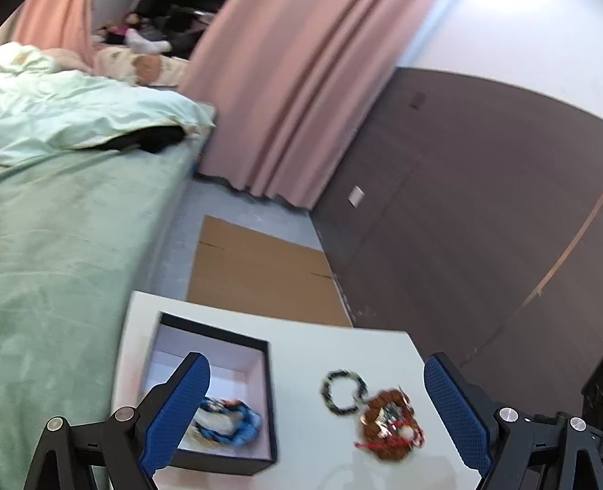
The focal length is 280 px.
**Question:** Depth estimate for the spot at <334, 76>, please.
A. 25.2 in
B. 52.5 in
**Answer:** B.

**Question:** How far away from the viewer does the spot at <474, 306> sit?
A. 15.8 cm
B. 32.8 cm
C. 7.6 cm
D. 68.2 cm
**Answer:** D.

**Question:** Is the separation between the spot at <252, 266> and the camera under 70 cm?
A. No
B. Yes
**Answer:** A.

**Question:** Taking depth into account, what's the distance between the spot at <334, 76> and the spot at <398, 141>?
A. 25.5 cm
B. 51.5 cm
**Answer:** B.

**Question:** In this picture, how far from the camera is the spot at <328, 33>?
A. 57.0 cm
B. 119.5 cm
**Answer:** B.

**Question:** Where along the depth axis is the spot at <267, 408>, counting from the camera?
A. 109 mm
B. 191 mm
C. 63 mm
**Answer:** B.

